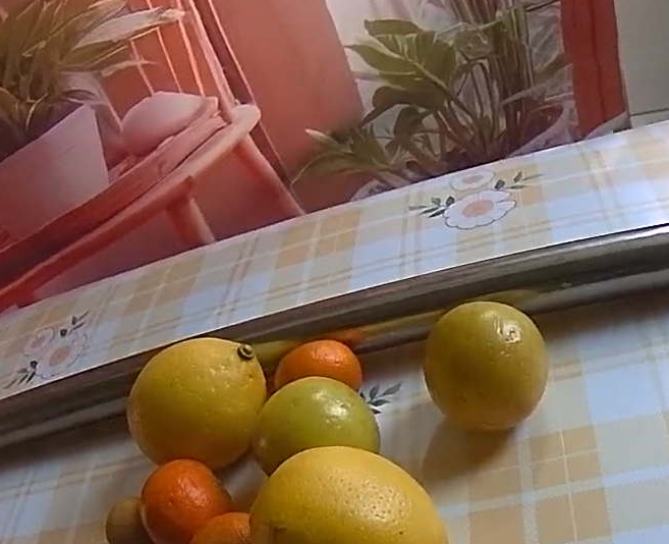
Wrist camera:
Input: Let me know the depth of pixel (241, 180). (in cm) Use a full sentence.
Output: Pixel (241, 180) appears at a camera distance of 79.3 cm.
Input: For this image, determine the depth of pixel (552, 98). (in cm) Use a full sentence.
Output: From the lens, pixel (552, 98) is about 92.2 cm away.
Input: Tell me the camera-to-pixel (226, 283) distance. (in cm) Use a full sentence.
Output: Along the camera's viewing axis, pixel (226, 283) is 44.1 cm out.
